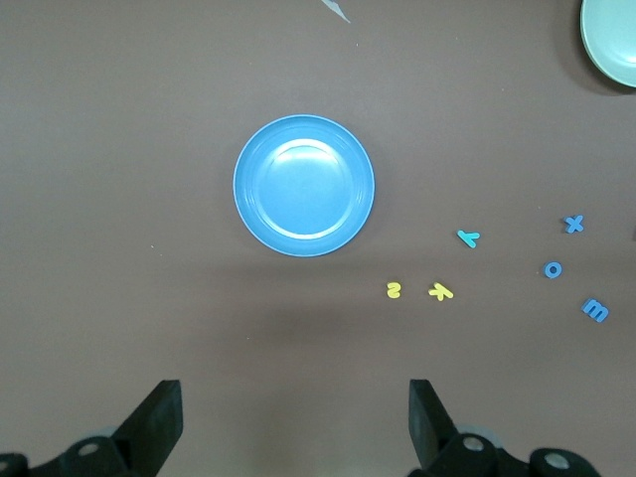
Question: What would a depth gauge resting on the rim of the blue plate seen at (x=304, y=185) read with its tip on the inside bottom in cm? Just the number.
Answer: 1.7

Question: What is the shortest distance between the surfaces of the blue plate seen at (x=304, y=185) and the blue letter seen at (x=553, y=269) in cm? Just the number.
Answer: 28.2

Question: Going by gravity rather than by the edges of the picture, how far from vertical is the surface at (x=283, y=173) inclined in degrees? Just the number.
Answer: 89

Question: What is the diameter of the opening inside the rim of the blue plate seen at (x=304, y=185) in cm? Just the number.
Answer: 18.5

